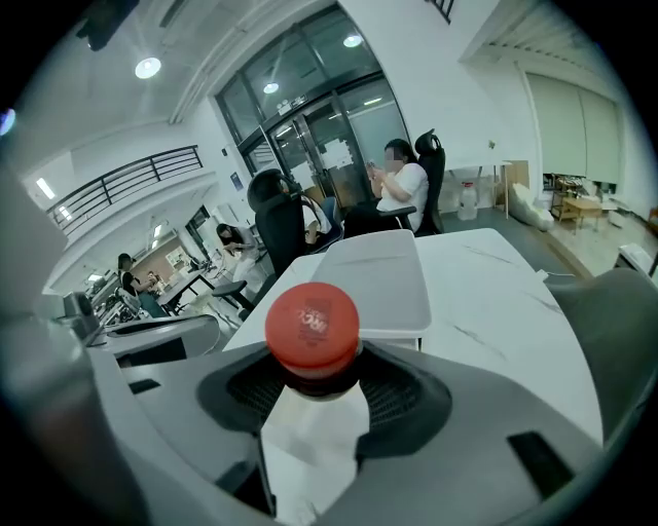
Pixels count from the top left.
What distance separates point column 239, row 180 from the camera?
(A) 2844 centimeters
(B) 315 centimeters
(C) 1366 centimeters
(D) 656 centimeters
Answer:
B
how far away is point column 454, row 300 from the camera in this shot
(A) 22 centimeters
(B) 10 centimeters
Answer:
A
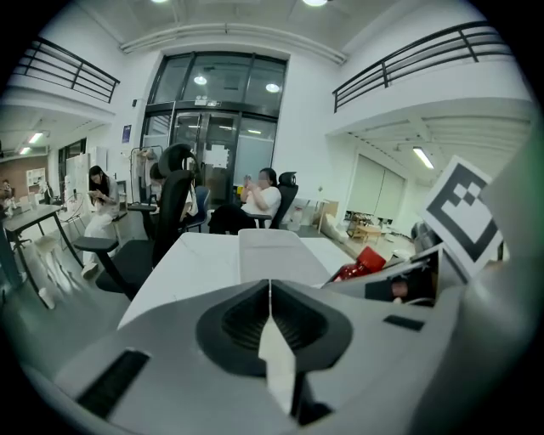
What distance separates point column 174, row 131 from the camera?
(A) 223 centimeters
(B) 102 centimeters
Answer:
A
how far away is point column 366, row 151 from the camera in this shot
(A) 186 centimeters
(B) 484 centimeters
(C) 300 centimeters
Answer:
C
